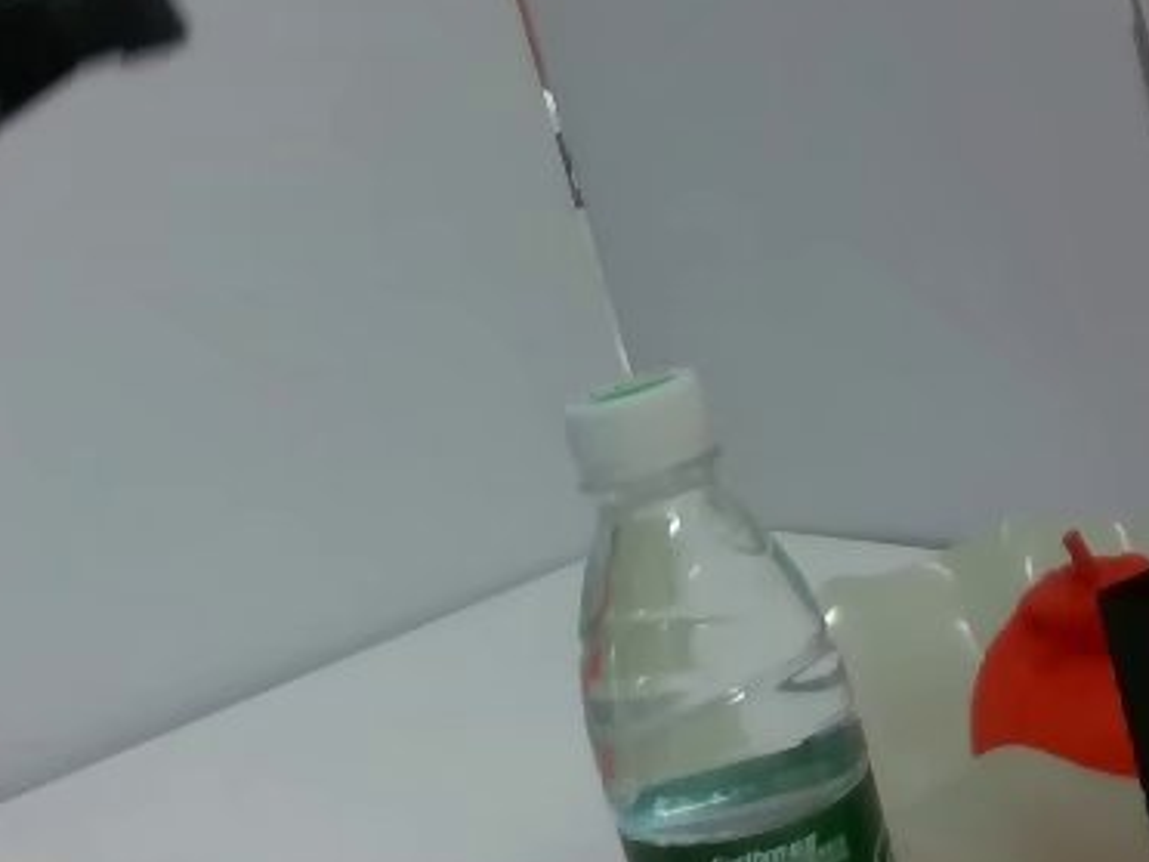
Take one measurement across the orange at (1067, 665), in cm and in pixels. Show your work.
Real size ≈ 6.2 cm
Edges: (1052, 756), (1088, 549)
Size in the image = √((1088 - 1052)² + (756 - 549)²) = 210 px
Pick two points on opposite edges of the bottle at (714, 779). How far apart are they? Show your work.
Real size ≈ 5.8 cm
Edges: (610, 808), (862, 738)
Size in the image = √((862 - 610)² + (808 - 738)²) = 262 px
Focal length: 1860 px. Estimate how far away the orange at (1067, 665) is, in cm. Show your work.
Depth = focal length · real size / size in the image = 1860 · 6.2 / 210 = 54.9 cm
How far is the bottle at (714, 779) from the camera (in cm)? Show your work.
Depth = focal length · real size / size in the image = 1860 · 5.8 / 262 = 41.2 cm
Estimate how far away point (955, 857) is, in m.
0.530
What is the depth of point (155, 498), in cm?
93.6
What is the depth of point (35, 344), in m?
0.910
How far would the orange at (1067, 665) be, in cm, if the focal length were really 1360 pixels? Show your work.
Depth = focal length · real size / size in the image = 1360 · 6.2 / 210 = 40.2 cm
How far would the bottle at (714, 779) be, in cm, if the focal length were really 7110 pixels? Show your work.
Depth = focal length · real size / size in the image = 7110 · 5.8 / 262 = 157.4 cm
